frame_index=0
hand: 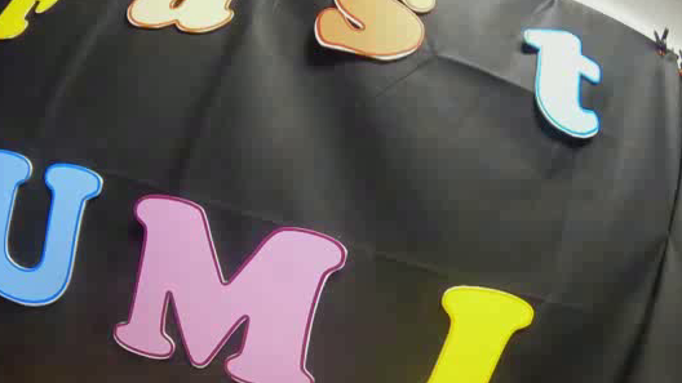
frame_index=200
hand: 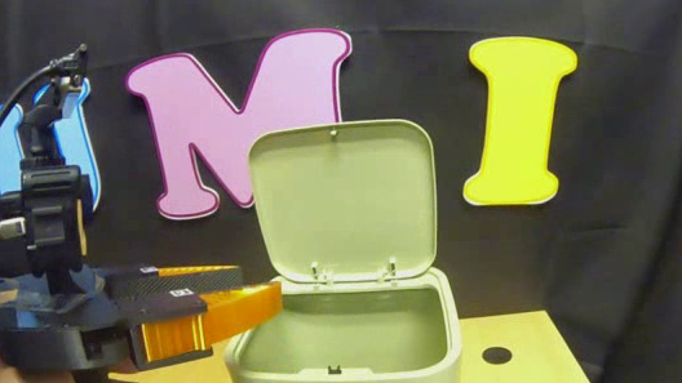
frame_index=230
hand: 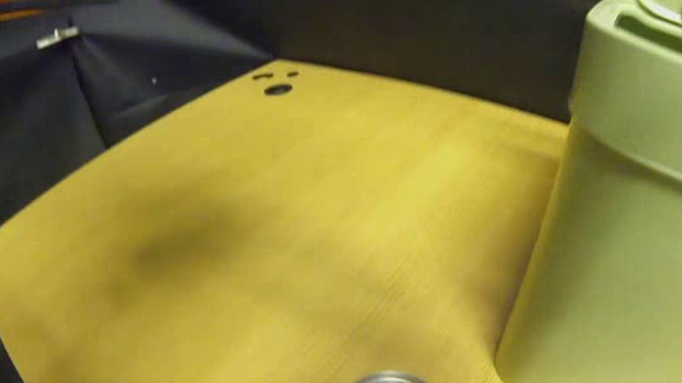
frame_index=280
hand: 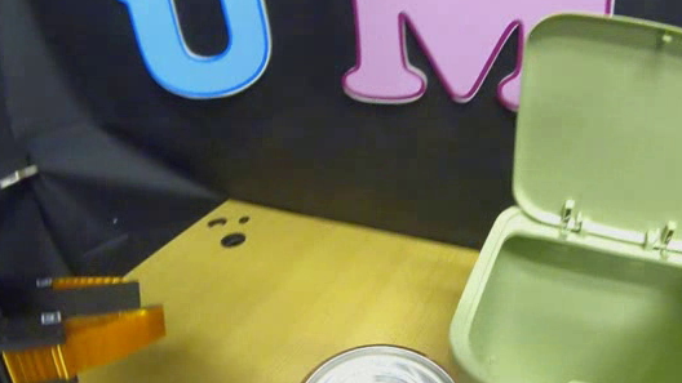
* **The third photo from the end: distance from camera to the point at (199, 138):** 60.8 cm
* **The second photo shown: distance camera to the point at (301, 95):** 57.2 cm
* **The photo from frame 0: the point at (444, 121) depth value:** 63.8 cm
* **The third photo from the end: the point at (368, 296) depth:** 44.6 cm
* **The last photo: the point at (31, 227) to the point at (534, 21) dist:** 109.5 cm
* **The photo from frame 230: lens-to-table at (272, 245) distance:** 40.0 cm
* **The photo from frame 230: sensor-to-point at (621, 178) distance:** 12.6 cm
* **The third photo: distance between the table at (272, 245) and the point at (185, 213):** 13.2 cm
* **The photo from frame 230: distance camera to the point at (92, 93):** 85.3 cm
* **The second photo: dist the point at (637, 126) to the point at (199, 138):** 68.3 cm
